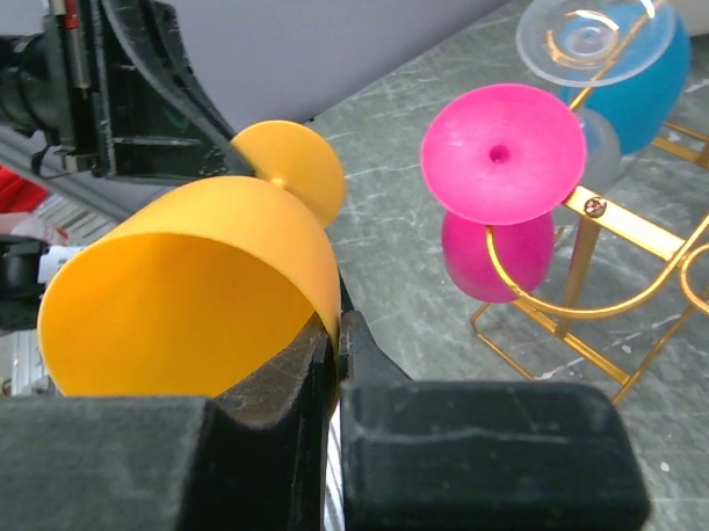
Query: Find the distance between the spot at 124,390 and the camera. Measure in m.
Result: 0.148m
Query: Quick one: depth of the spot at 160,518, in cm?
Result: 2.8cm
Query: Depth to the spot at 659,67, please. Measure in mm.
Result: 295mm
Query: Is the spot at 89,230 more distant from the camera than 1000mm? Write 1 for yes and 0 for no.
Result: 0
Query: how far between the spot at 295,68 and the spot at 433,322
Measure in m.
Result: 0.439m
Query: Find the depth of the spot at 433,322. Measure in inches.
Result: 21.7in
